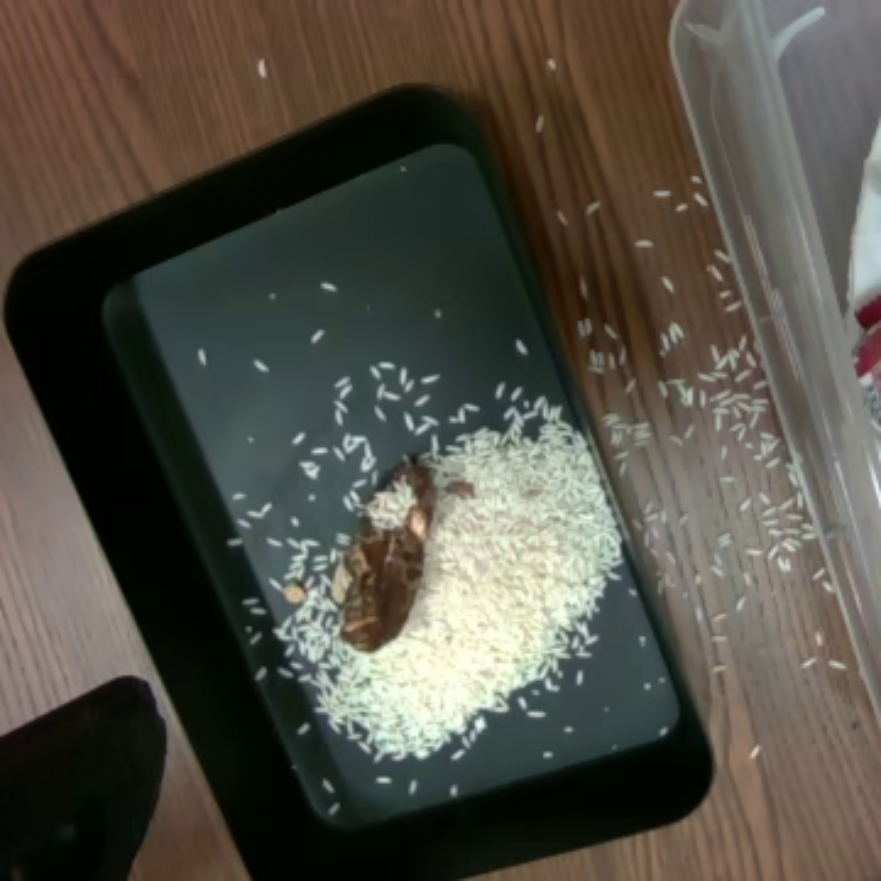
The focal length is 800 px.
| horizontal and vertical gripper correction for the black tray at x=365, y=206 | left by 68mm and up by 21mm |
| the brown food scrap at x=387, y=551 from gripper fingertips | 210mm |
| the black tray approach-axis distance ahead of gripper | 234mm |
